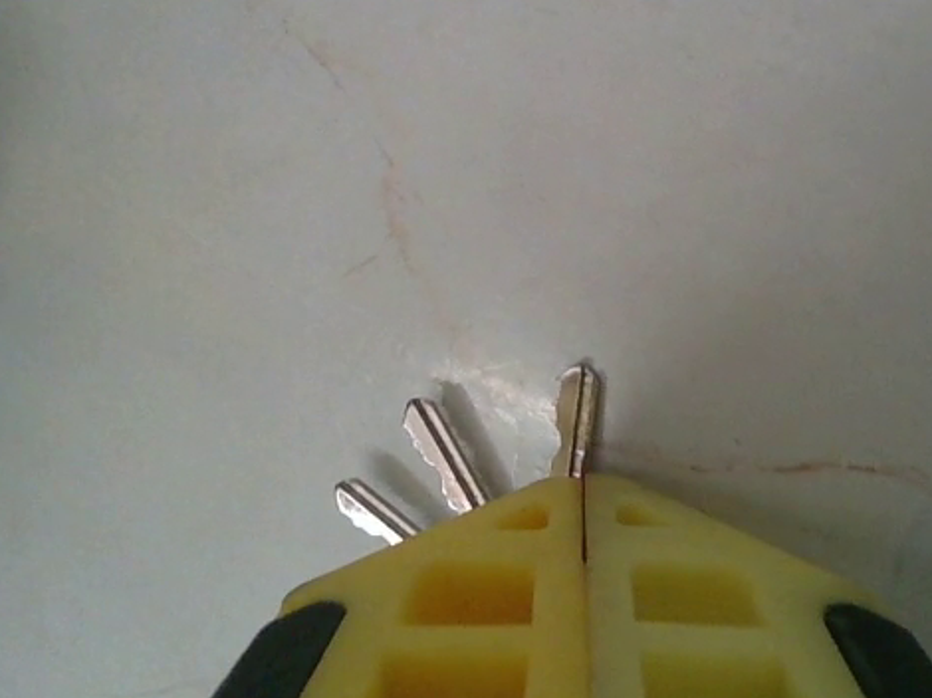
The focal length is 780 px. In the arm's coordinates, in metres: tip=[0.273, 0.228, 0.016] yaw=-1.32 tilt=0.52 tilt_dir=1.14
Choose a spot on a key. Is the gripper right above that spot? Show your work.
Key: pixel (578, 419)
Going straight down, the gripper lands at: (593, 509)
Error right in the picture ≈ -0.001 m
Error up in the picture ≈ 0.012 m
Picture right, in the arm's axes = (cos(yaw), sin(yaw)) = (cos(-1.32), sin(-1.32)) = (0.248, -0.969)
Picture up, in the arm's axes = (-sin(yaw), cos(yaw)) = (0.969, 0.248)
Move = error right × picture right + error up × picture up = -0.001 × (0.248, -0.969) + 0.012 × (0.969, 0.248) = (0.011, 0.004) m
Goal = tip + move = (0.273, 0.228) + (0.011, 0.004) = (0.284, 0.232) m
Distance to move = √(0.011² + 0.004²) = 0.012 m
Lined up (within 0.02 m)? 0.012 < 0.02, so yes
